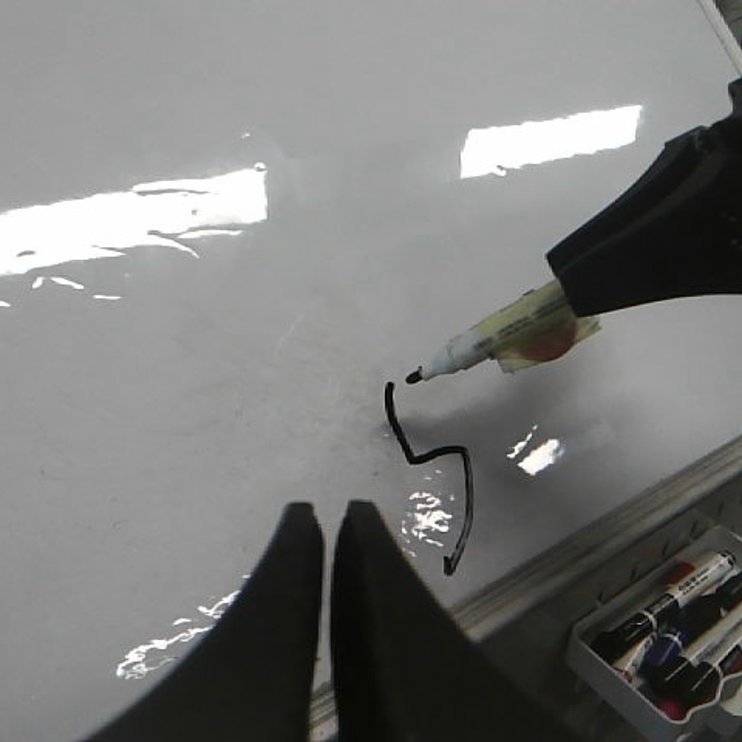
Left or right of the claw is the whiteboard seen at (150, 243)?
Left.

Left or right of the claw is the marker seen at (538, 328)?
Right.

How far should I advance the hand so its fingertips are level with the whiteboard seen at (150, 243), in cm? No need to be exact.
22 cm.

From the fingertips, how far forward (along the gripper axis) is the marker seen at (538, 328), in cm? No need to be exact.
20 cm.

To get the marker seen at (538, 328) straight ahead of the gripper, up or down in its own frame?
Down.

